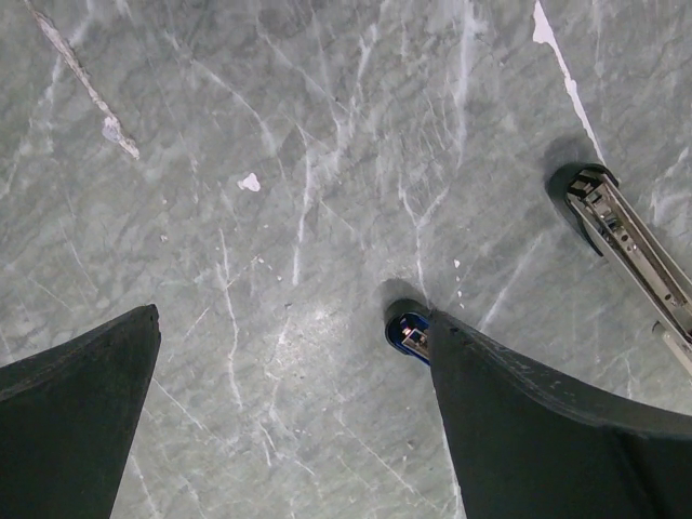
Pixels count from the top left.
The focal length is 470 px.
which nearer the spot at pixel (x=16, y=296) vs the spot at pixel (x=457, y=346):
spot at pixel (x=457, y=346)
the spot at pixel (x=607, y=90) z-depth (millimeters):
269
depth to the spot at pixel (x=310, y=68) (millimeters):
251
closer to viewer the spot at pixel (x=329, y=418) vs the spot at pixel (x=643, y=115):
spot at pixel (x=643, y=115)
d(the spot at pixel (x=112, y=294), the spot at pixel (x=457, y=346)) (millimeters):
243
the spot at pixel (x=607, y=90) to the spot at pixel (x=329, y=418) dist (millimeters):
268
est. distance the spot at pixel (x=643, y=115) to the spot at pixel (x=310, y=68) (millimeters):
190
